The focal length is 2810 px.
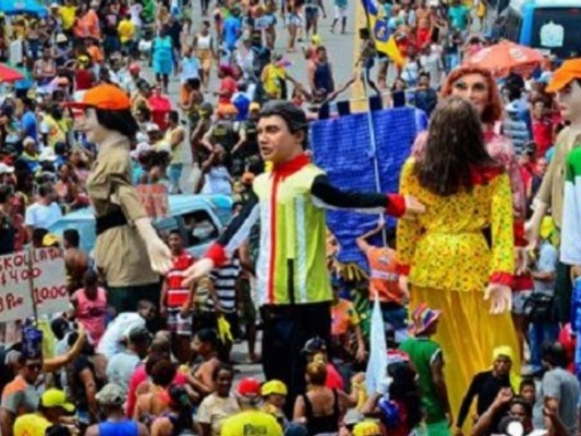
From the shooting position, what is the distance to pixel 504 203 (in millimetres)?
13522

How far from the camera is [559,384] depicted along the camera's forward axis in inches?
669

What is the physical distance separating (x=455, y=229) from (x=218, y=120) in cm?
2052

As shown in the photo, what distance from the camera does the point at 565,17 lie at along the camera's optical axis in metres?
40.9

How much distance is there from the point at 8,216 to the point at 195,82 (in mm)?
11297

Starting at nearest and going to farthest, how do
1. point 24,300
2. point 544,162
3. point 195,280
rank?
point 195,280, point 24,300, point 544,162

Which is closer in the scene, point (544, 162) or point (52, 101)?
point (544, 162)

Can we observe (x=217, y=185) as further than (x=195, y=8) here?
No

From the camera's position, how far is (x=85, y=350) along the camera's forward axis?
18.8m

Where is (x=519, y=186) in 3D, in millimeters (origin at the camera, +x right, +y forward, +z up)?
(1242, 15264, 169)

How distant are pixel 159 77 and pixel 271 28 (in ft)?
16.8

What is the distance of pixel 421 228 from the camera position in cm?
1377

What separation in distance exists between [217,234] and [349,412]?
9298mm

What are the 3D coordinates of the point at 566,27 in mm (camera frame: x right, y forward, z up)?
(3994, 40745, 2754)

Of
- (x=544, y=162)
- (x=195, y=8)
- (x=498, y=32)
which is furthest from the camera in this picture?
(x=195, y=8)

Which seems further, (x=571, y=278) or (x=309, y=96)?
(x=309, y=96)

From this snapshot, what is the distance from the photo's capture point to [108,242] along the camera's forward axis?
17.2m

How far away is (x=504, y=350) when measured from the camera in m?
14.0

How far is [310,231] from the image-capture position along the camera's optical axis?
13.9m

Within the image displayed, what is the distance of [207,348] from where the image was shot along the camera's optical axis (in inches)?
727

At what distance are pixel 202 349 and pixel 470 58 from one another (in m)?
17.1

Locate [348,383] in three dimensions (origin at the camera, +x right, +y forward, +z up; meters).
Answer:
(0.37, 18.17, -1.07)

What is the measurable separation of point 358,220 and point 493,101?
170 inches
